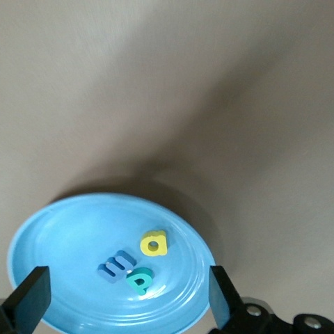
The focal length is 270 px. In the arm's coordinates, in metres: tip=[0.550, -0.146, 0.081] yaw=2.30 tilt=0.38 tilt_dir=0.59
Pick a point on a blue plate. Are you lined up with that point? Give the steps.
Blue plate: at (54, 236)
Spot straight below the gripper: (139, 203)
Offset right in the picture ≈ -0.084 m
Offset up in the picture ≈ -0.043 m
Picture right, in the arm's axes = (cos(yaw), sin(yaw)) = (cos(2.30), sin(2.30)) = (-0.666, 0.746)
Picture up, in the arm's axes = (-sin(yaw), cos(yaw)) = (-0.746, -0.666)
Move = offset right · picture right + offset up · picture up = -0.084 · (-0.666, 0.746) + (-0.043) · (-0.746, -0.666) = (0.088, -0.034) m
Target = tip + move = (0.550, -0.146) + (0.088, -0.034) = (0.638, -0.180) m
Length of the move = √(0.088² + (-0.034)²) = 0.094 m
Lined up (within 0.02 m)? 0.094 ≥ 0.02, so no
